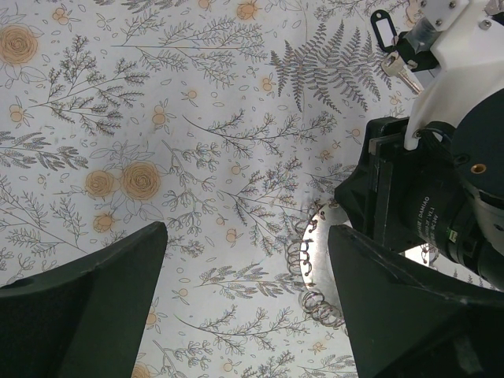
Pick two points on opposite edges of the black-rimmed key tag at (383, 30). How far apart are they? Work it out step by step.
Physical size ≈ 2.3 cm
Edge pixels: (375, 34), (394, 27)
Apparent size = √((394 - 375)² + (34 - 27)²) = 20 px
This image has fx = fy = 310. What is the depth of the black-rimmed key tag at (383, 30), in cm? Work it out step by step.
Depth = focal length · physical size / apparent size = 310 · 2.3 / 20 = 35.6 cm
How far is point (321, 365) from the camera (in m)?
0.32
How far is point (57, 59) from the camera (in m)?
0.30
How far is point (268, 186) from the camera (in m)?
0.32
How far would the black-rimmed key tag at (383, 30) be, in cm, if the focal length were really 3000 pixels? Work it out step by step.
Depth = focal length · physical size / apparent size = 3000 · 2.3 / 20 = 345.0 cm
